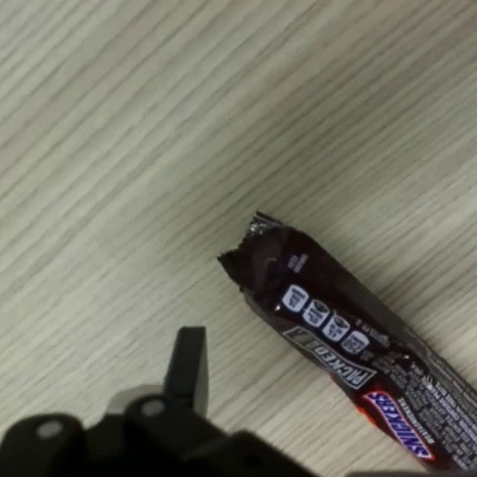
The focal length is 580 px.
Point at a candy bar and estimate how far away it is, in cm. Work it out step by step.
Location: (376, 352)
Edges: (347, 396), (411, 327)
Span in pixels = √((411 − 347)² + (396 − 327)²) = 94 px
Actual span ≈ 3.4 cm
Distance from the camera = focal length × actual span / span in pixels = 580 × 3.4 / 94 = 21.0 cm
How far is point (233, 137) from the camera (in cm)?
20.5
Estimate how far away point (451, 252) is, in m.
0.215
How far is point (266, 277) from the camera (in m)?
0.192
